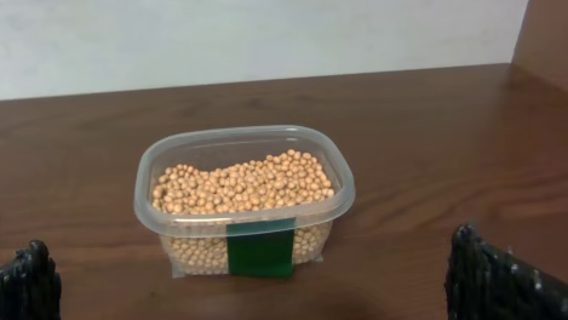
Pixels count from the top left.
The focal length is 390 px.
From where this photo was taken, how far away is the spot at pixel (x=150, y=201) (cm)? Return JSON.

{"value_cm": 27.7}

How much farther than the spot at pixel (x=250, y=303) is the spot at pixel (x=173, y=39) from the camera (cm)? Return JSON.

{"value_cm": 26.8}

Find the real distance, not the image one, between the spot at pixel (x=413, y=173) and the spot at pixel (x=150, y=201). I need it in cm. Return JSON.

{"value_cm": 27.7}

